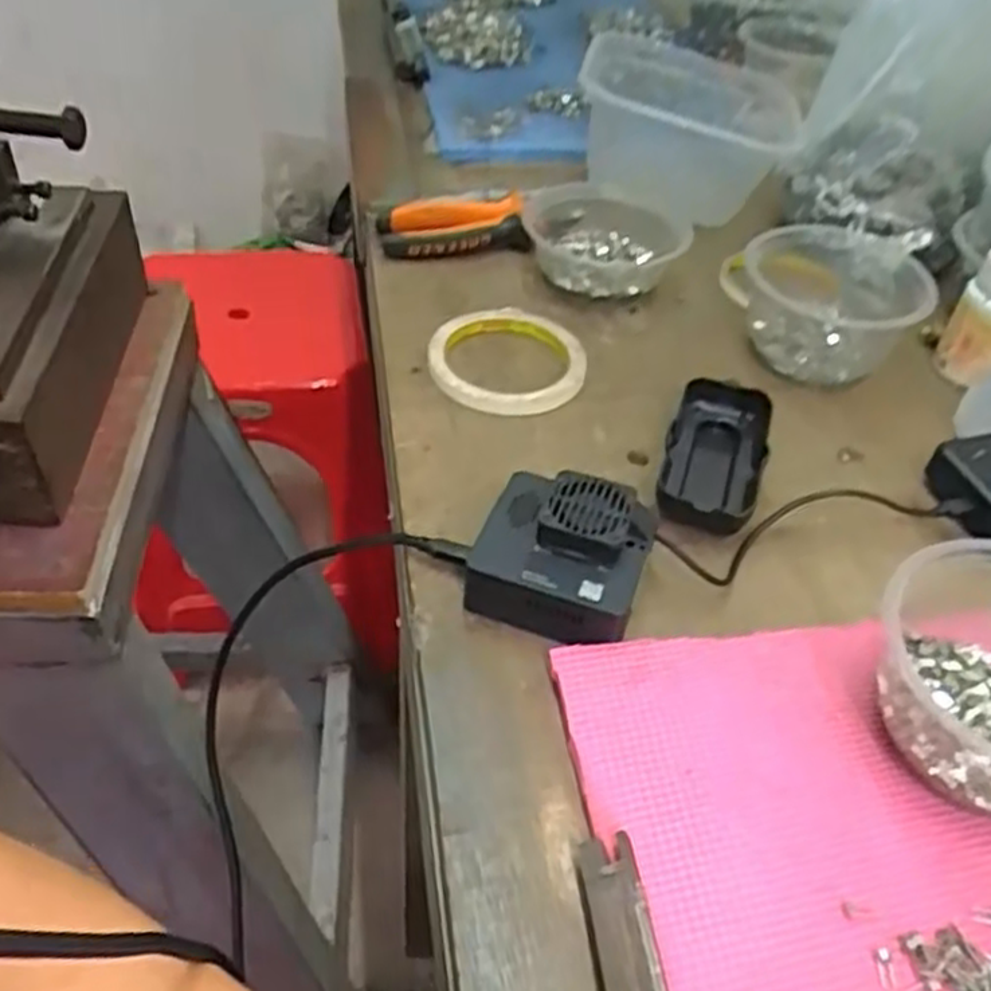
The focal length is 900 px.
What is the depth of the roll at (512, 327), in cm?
56.8
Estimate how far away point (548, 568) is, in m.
0.410
